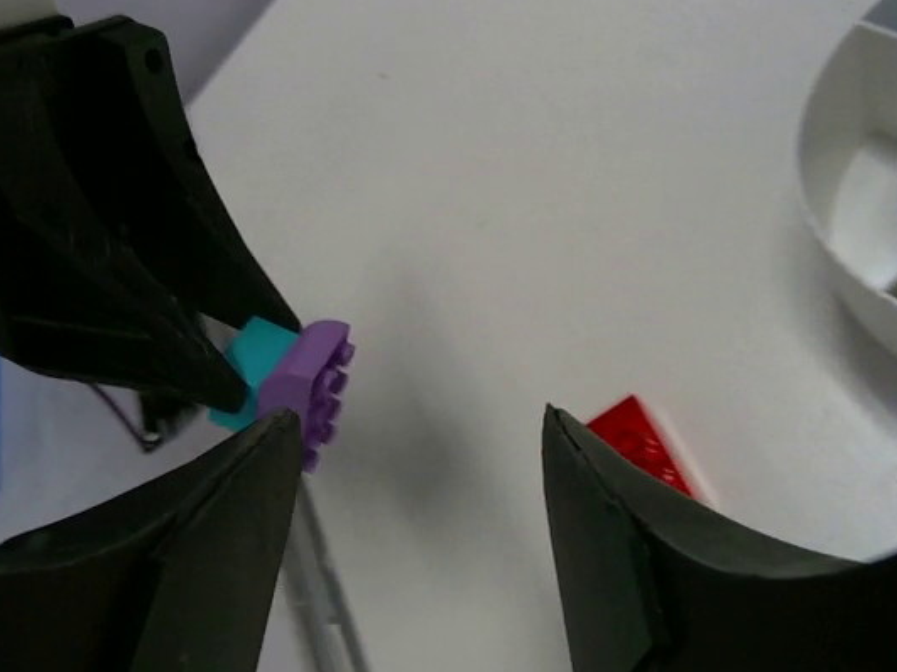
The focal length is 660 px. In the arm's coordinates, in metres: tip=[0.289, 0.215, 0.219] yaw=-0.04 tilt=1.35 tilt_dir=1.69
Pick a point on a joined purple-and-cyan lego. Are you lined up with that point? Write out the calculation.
Joined purple-and-cyan lego: at (308, 380)
Spot straight below the gripper: (684, 533)
Offset right in the image: about -0.072 m
Offset up in the image: about 0.034 m
Image right, in the arm's axes = (cos(yaw), sin(yaw)) = (cos(-0.04), sin(-0.04)) = (0.999, -0.040)
Image up, in the arm's axes = (-sin(yaw), cos(yaw)) = (0.040, 0.999)
Move = offset right * image right + offset up * image up = -0.072 * (0.999, -0.040) + 0.034 * (0.040, 0.999) = (-0.071, 0.037) m
Target = tip + move = (0.289, 0.215) + (-0.071, 0.037) = (0.218, 0.252) m
Length of the move = sqrt((-0.071)^2 + 0.037^2) = 0.080 m
Lined up (within 0.02 m)? 0.080 >= 0.02, so no
